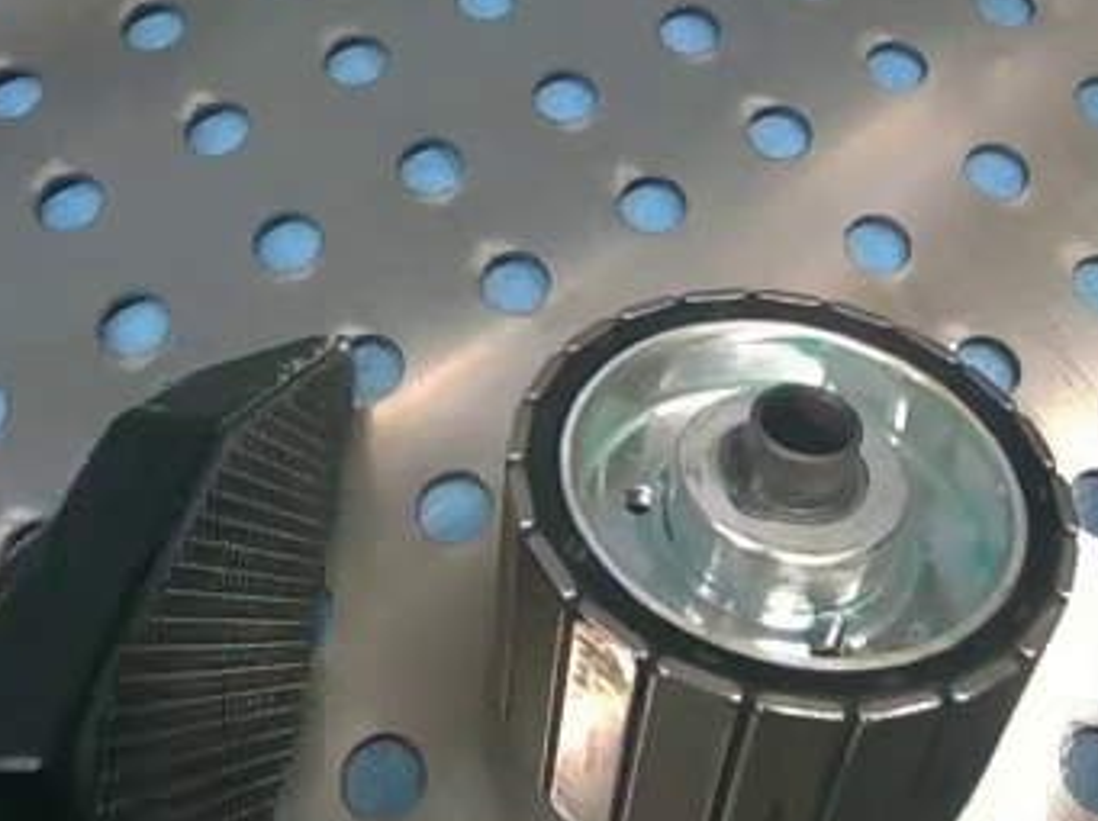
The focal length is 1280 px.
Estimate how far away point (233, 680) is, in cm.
7.6
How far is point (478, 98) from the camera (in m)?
0.129
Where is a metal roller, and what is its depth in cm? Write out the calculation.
Position in the image: (787, 561)
Endpoints: (507, 471), (1005, 720)
Apparent span = √((1005 − 507)² + (720 − 471)²) = 557 px
Real span ≈ 3.6 cm
Depth = focal length × real span / apparent span = 1280 × 3.6 / 557 = 8.3 cm
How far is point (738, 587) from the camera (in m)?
0.081
